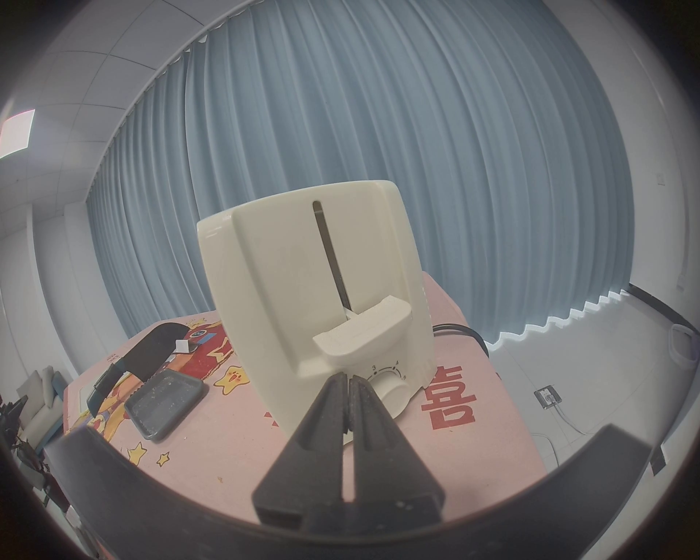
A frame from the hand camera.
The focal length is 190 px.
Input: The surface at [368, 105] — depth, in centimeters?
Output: 69.7 cm
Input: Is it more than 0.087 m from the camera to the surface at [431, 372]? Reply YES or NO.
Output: YES
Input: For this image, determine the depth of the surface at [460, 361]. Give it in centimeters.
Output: 15.5 cm
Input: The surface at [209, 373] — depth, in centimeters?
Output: 22.6 cm
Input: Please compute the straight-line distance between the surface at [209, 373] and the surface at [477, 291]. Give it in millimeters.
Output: 1179 mm
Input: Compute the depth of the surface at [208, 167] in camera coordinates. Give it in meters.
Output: 0.882 m
